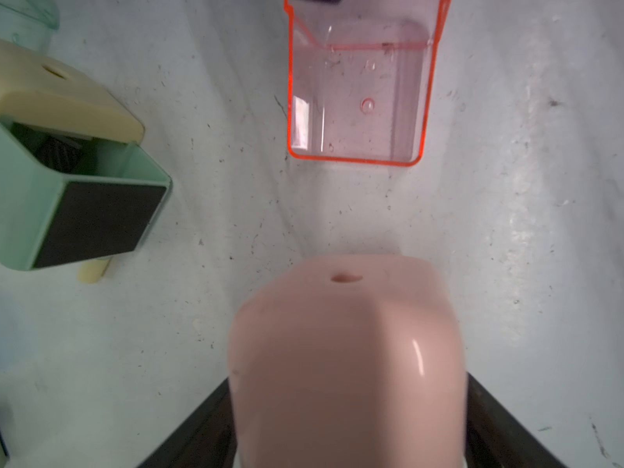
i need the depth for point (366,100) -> approximately 11.3 centimeters
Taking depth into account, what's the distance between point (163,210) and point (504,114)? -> approximately 17.0 centimeters
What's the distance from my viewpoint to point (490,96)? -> approximately 9.8 centimeters
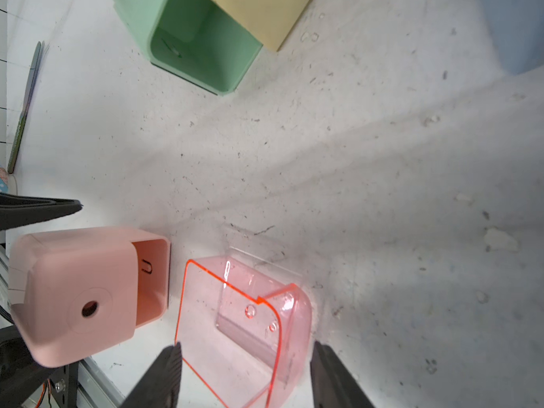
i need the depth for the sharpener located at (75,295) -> approximately 12.4 centimeters
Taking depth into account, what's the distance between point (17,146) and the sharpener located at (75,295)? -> approximately 40.6 centimeters
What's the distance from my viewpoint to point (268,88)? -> approximately 13.6 centimeters
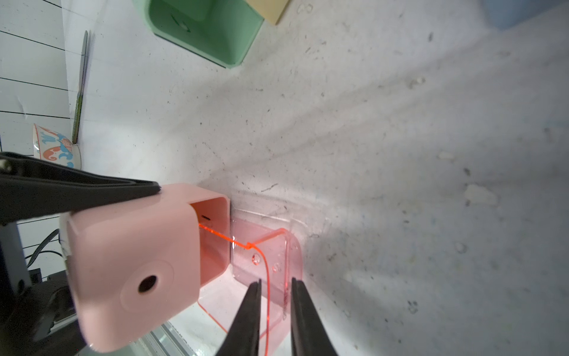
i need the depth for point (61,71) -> approximately 45.2 centimeters
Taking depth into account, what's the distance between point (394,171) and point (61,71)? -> approximately 69.0 centimeters
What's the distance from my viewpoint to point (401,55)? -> approximately 7.6 centimeters
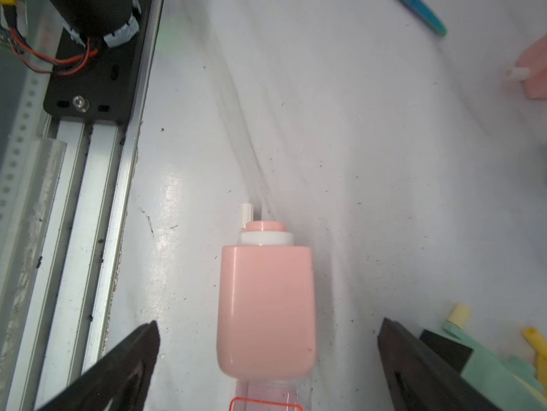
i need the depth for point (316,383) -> approximately 18.6 centimeters
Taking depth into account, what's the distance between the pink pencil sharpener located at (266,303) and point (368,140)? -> approximately 18.4 centimeters
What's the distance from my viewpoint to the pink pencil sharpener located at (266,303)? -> approximately 12.1 centimeters
